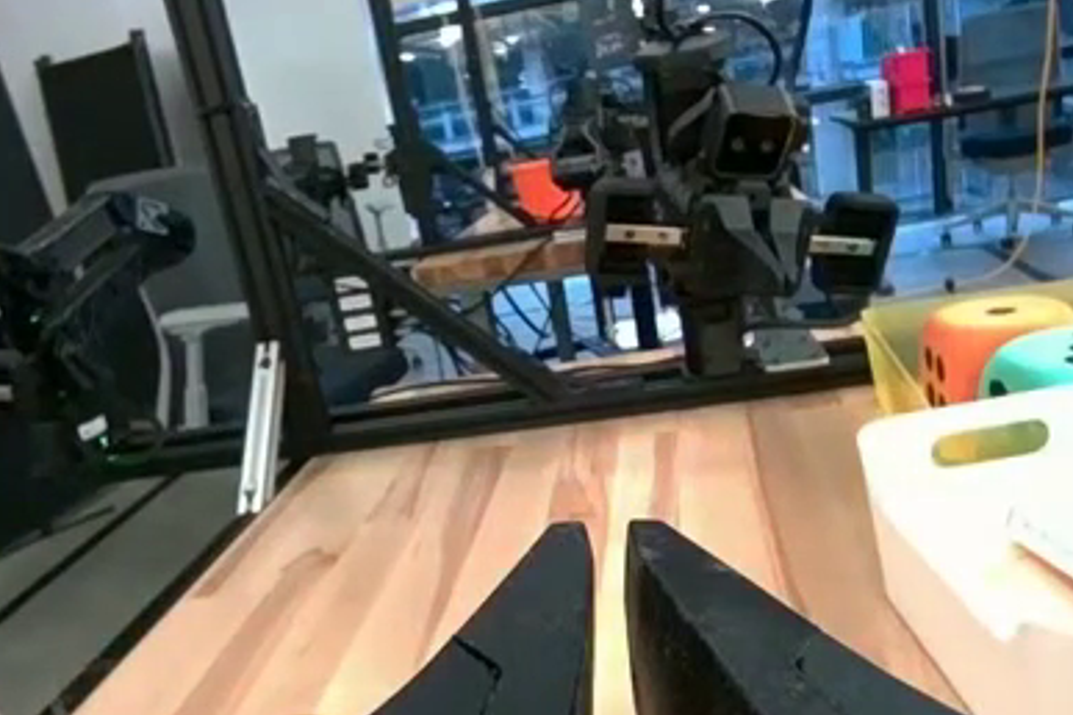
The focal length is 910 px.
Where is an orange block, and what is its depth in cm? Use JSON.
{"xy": [974, 325], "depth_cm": 54.3}
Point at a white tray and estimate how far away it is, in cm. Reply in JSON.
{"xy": [1060, 669], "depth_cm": 27.0}
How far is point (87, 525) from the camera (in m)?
3.234
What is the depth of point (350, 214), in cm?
204.9
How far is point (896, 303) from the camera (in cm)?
64.8
